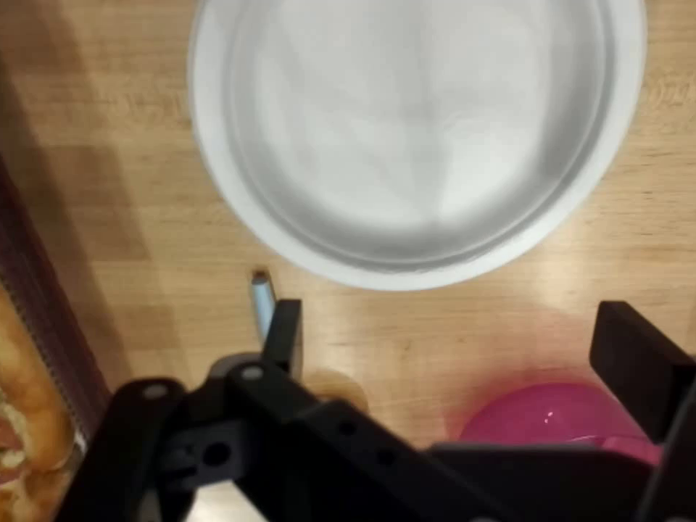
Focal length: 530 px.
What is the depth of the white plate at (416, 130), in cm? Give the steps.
True size ≈ 15.2 cm
Edge pixels: (199, 145), (620, 145)
Apparent size = 620 − 199 = 421 px
Distance from the camera = focal length × true size / apparent size = 530 × 15.2 / 421 = 19.1 cm
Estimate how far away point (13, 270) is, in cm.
18.9
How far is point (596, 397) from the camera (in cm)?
28.3
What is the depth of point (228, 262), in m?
0.236
